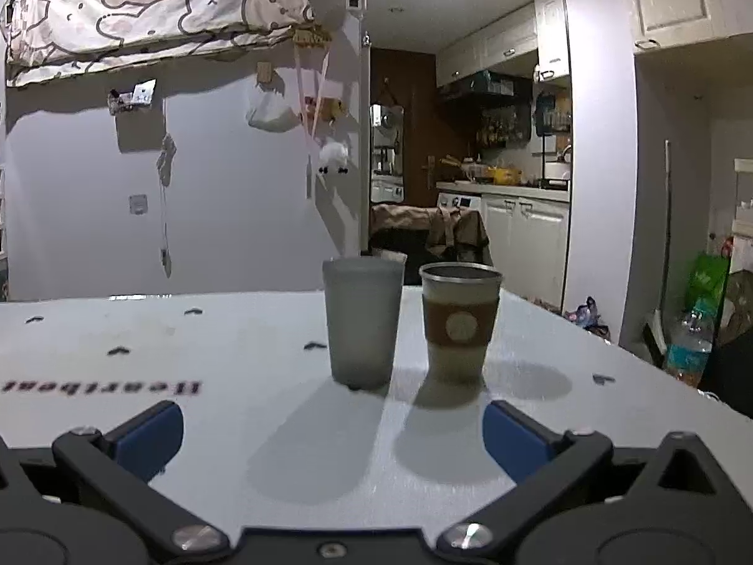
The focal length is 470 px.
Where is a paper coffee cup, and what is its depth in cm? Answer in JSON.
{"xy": [459, 291], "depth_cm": 41.1}
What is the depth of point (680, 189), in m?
1.491
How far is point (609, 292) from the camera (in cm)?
166.7
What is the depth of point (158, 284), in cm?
132.9
